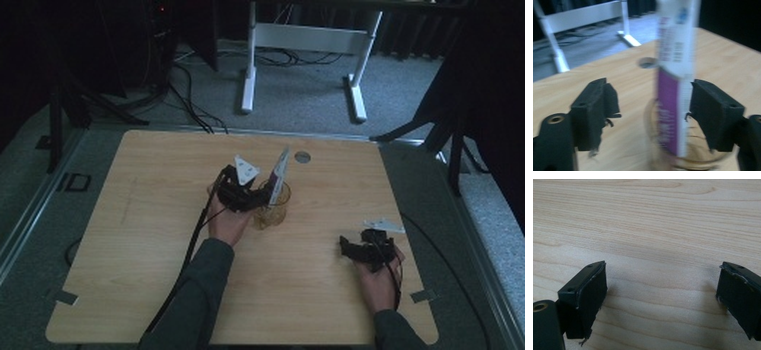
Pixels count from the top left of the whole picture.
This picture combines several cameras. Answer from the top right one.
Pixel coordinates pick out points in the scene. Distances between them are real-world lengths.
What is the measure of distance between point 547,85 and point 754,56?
19.12 inches

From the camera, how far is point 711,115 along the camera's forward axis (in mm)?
82

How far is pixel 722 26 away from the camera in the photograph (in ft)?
4.04

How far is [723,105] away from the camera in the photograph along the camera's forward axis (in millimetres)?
73

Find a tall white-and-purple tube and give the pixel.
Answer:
(673, 71)

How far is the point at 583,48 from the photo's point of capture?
157.8 cm

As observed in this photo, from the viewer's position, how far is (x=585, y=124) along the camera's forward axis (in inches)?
2.69

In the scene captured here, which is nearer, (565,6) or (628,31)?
(565,6)

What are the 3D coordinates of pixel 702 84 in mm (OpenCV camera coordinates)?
(33, -1, 94)

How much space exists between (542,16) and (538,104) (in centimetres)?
128.3

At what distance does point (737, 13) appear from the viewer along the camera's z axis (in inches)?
44.16

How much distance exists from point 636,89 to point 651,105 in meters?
0.05

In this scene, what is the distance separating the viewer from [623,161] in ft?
0.68

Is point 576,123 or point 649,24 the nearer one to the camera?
point 576,123

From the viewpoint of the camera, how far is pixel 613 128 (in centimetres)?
24.3

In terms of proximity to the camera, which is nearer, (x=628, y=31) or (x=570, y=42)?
(x=570, y=42)

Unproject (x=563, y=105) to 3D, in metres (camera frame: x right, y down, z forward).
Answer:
(-0.156, 0.038, 0.276)

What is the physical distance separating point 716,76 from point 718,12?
109.3 centimetres
